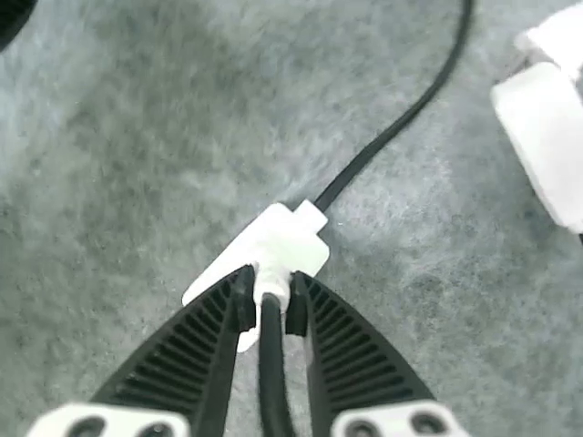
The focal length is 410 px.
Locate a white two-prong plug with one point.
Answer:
(274, 244)

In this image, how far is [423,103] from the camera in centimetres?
14.3

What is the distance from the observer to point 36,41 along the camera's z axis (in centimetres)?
14.0

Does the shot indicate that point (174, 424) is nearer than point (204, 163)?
Yes

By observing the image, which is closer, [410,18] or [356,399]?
[356,399]

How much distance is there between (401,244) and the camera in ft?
0.49

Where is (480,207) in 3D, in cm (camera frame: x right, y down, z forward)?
(6.5, -0.4, 14.8)

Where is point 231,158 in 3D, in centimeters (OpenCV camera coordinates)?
(-2.4, -2.1, 14.5)

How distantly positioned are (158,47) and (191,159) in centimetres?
3.9

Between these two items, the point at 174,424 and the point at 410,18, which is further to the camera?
the point at 410,18

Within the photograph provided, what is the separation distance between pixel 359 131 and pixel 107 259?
101 mm

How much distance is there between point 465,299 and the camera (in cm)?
15.1

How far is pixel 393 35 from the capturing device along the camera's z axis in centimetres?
14.1

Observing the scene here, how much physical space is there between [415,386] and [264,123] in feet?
0.32

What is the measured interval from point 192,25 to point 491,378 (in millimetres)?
167

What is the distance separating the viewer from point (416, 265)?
15.0 centimetres

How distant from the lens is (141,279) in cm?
14.9

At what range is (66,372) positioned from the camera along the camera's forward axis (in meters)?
0.15
